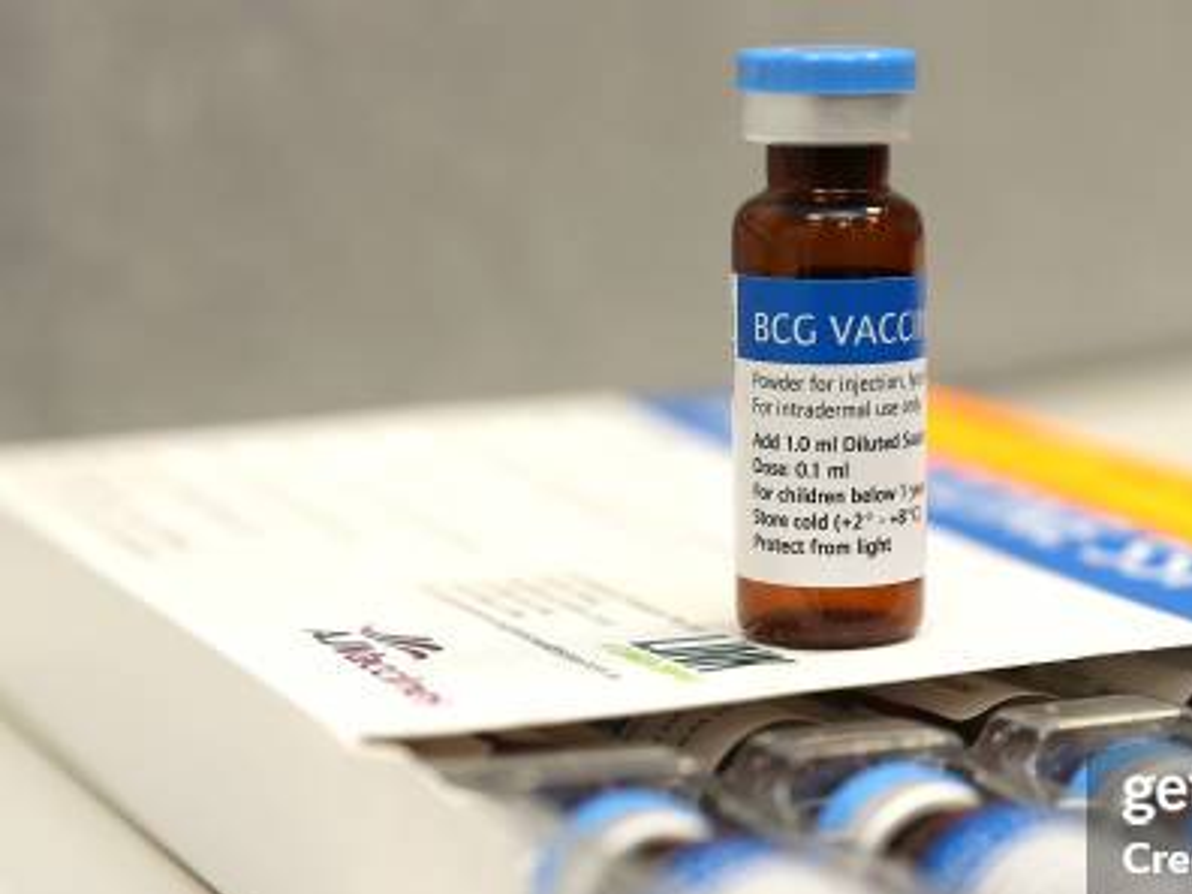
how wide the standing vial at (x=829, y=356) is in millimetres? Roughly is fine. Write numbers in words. fifteen millimetres
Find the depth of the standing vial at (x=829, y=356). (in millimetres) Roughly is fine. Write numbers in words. three hundred fifteen millimetres
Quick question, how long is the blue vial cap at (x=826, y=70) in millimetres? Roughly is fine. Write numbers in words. fourteen millimetres
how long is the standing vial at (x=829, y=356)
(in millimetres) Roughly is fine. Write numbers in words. forty-eight millimetres
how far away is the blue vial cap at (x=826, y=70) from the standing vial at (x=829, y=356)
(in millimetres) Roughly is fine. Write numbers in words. twenty-four millimetres
